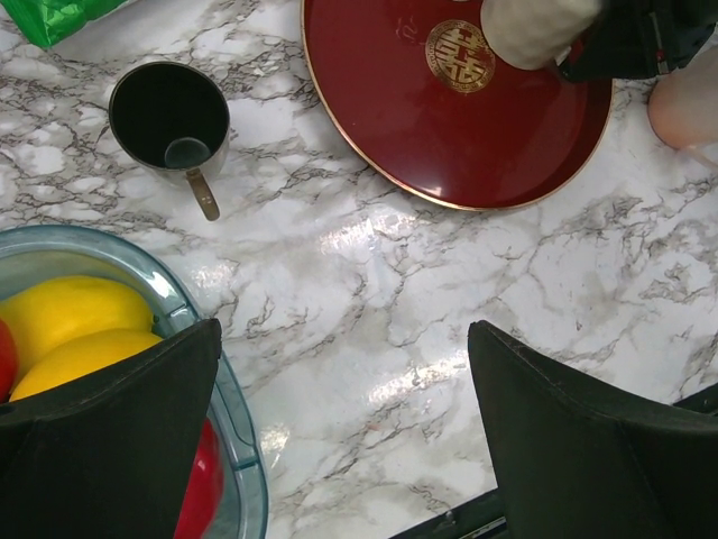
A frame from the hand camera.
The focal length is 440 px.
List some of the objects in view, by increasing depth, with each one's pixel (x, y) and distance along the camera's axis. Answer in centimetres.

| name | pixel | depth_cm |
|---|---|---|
| yellow lemon | [79, 357] | 22.7 |
| red fruit | [8, 354] | 23.5 |
| clear plastic bowl | [29, 256] | 24.1 |
| red fruit | [203, 495] | 25.6 |
| yellow lemon | [40, 318] | 25.8 |
| dark metallic mug | [171, 118] | 30.5 |
| red round tray | [416, 88] | 39.0 |

